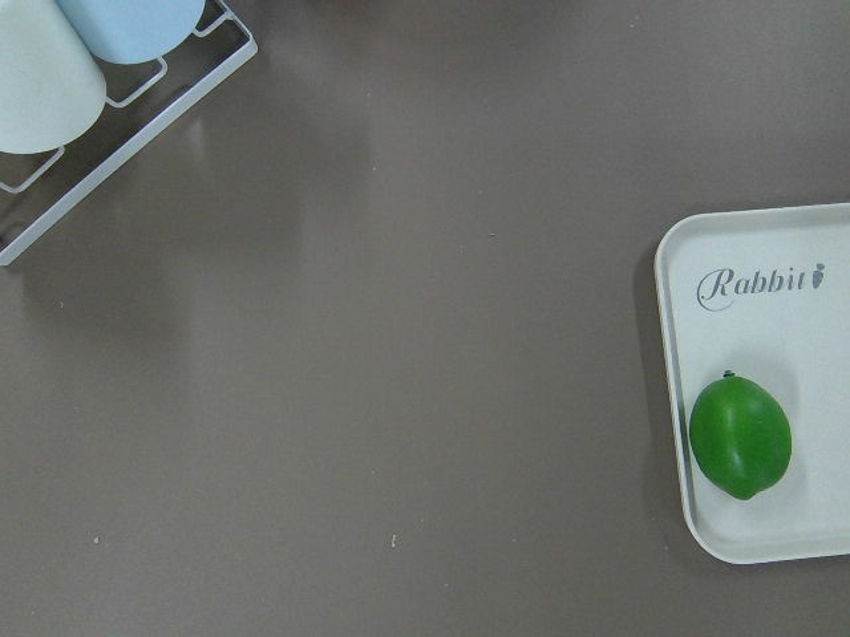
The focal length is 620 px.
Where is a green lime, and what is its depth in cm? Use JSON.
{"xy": [740, 437], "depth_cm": 35.4}
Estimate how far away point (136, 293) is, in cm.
40.6
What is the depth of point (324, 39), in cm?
42.5
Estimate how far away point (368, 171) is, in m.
0.415
